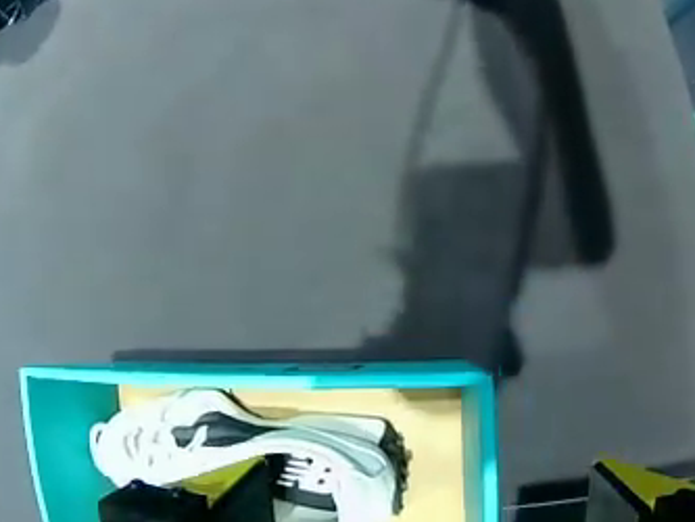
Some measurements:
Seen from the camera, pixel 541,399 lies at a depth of 34.7 centimetres.
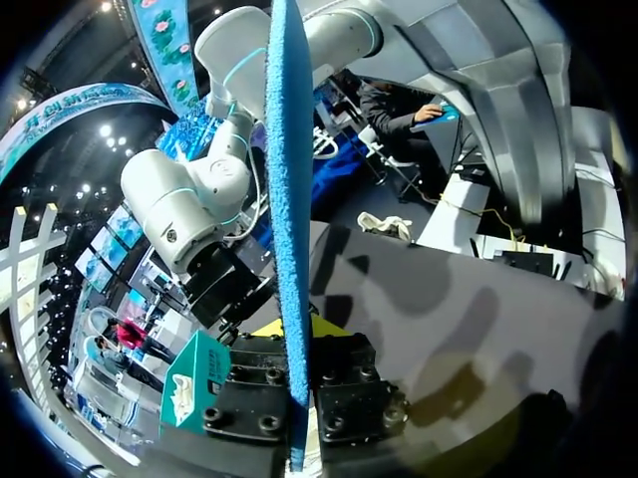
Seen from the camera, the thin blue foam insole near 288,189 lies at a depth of 4.7 centimetres.
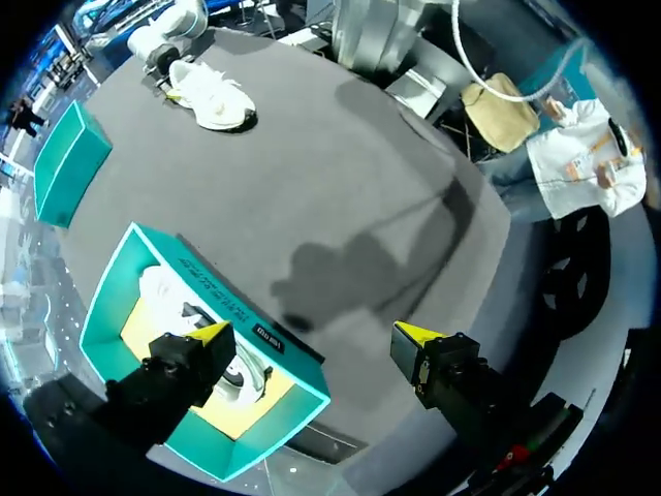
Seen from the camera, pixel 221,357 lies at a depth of 9.3 centimetres.
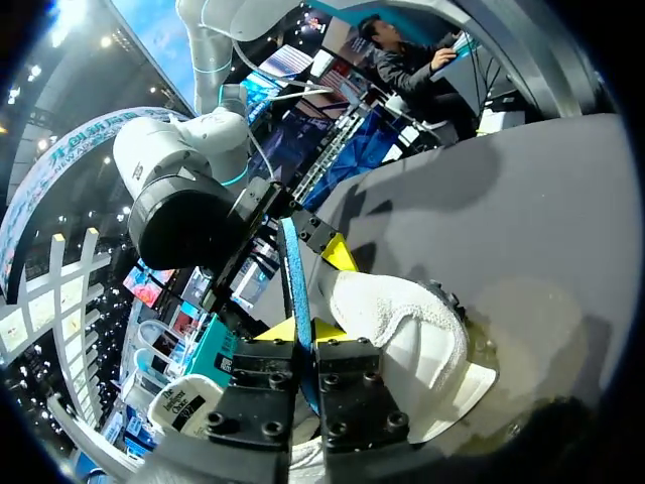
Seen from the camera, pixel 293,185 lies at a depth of 237.7 centimetres.
